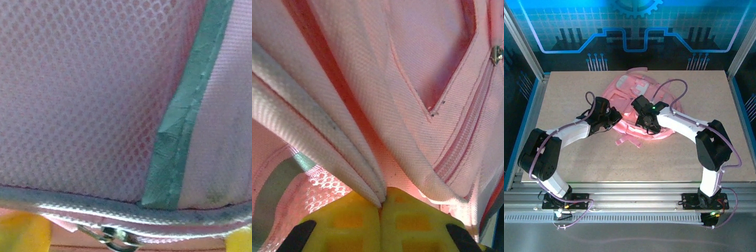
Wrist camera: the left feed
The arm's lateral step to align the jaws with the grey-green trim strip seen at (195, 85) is 1.4cm to the right.
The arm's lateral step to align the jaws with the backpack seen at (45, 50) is 2.0cm to the left.
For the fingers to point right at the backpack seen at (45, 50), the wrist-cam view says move up.
